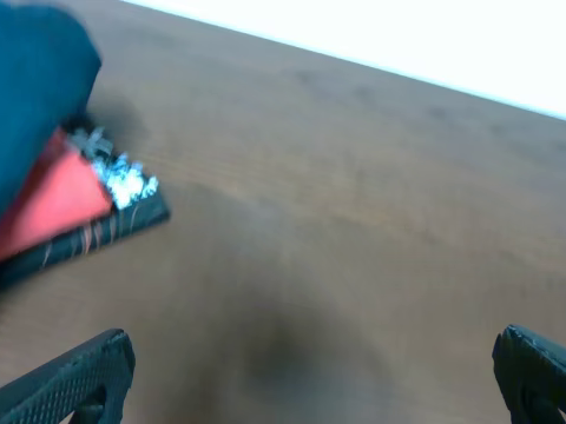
Operator: nearer the camera? the point at x=145, y=84 or the point at x=21, y=408
Robot: Pretty sure it's the point at x=21, y=408.
Operator: In this image, is the point at x=453, y=120 over 36 centimetres away from the camera?
Robot: Yep.
Operator: Given 10 centimetres, is the point at x=87, y=52 nearer the camera than that?
Robot: Nope.
Operator: camera to the point at x=436, y=252 distance pls
Use cm.
Robot: Close to 34.7 centimetres.
Operator: Compute the depth of the point at x=212, y=153 in camera coordinates. Use cm.
Robot: About 38.9 centimetres from the camera.
